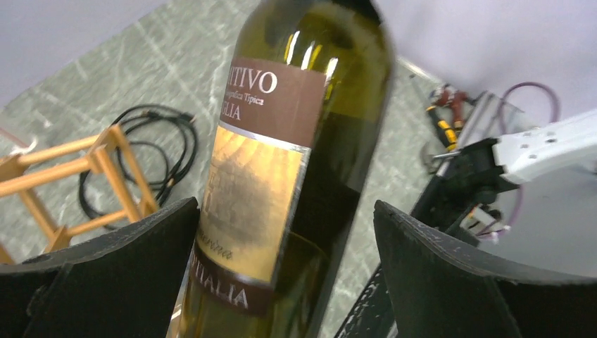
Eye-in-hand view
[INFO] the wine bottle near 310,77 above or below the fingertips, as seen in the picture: above
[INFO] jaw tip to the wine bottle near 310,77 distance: 6.6 cm
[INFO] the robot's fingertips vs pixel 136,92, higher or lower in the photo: lower
